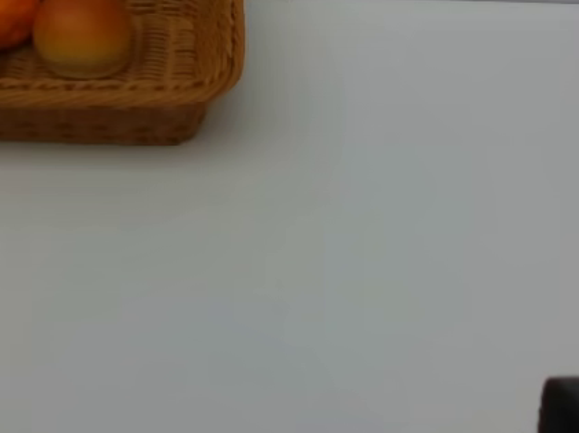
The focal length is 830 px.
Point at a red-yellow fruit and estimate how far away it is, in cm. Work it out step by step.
Position in the image: (84, 32)
Edges: (33, 30), (132, 30)
Size in pixels = 132 - 33 = 99 px
True size: about 6.7 cm
Distance = focal length * true size / size in pixels = 830 * 6.7 / 99 = 56.2 cm
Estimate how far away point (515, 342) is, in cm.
44.7
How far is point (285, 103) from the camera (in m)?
0.585
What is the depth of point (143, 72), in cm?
59.1
